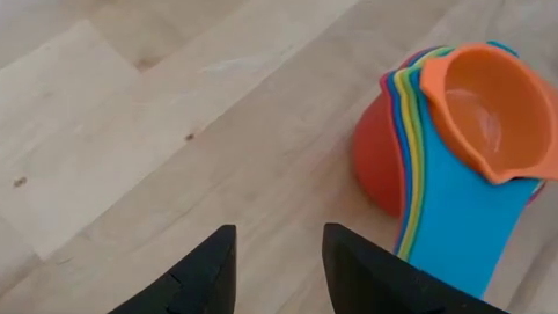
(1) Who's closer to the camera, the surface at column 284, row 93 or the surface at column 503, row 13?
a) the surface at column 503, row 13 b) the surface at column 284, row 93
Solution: b) the surface at column 284, row 93
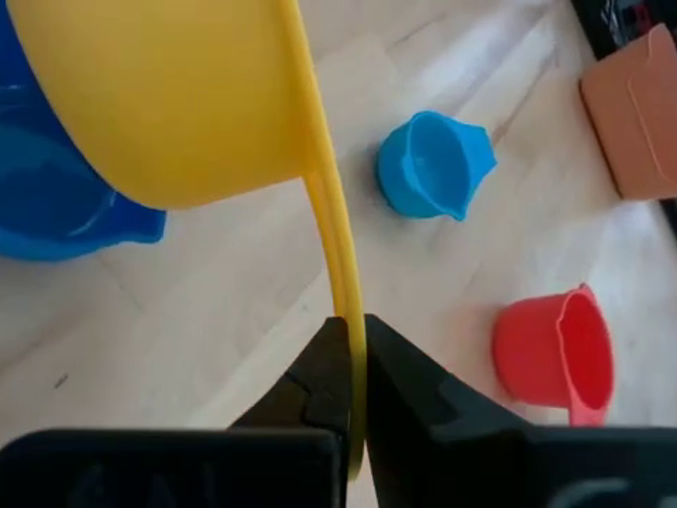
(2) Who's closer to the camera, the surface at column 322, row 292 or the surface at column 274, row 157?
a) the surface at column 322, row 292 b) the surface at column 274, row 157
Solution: b) the surface at column 274, row 157
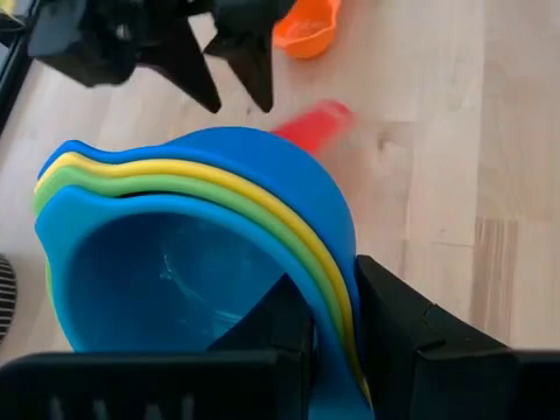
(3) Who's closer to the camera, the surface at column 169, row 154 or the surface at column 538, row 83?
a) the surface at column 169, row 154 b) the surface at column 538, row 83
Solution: a) the surface at column 169, row 154
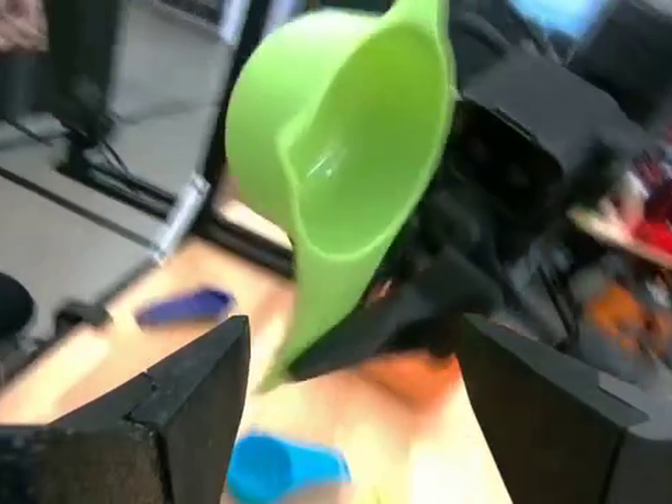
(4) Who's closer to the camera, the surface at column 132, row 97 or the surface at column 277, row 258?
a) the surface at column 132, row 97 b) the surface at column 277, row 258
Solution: b) the surface at column 277, row 258
